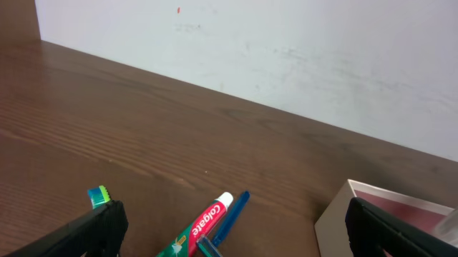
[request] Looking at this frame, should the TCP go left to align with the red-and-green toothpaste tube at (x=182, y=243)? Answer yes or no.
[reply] yes
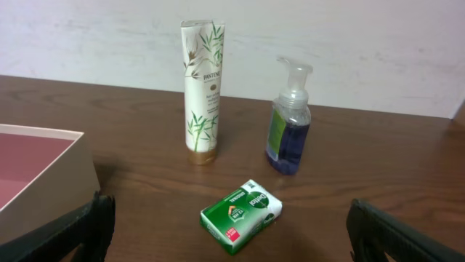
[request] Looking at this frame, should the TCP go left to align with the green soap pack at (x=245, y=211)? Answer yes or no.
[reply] no
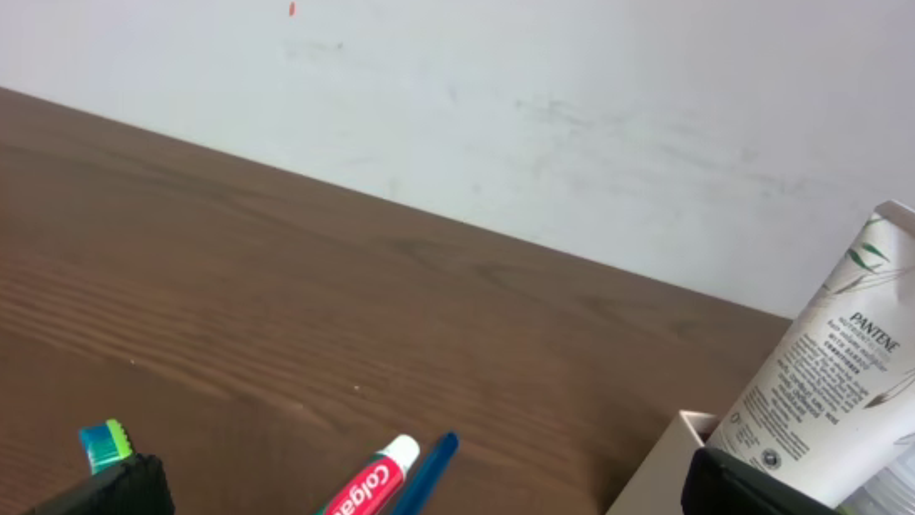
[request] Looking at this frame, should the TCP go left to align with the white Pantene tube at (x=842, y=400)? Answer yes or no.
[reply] no
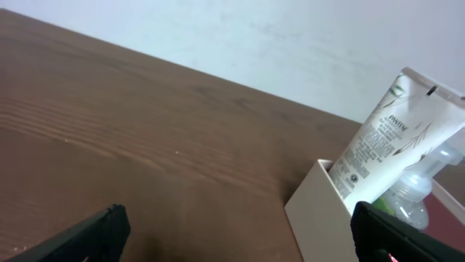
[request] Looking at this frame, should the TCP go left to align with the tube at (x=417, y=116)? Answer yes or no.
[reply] no
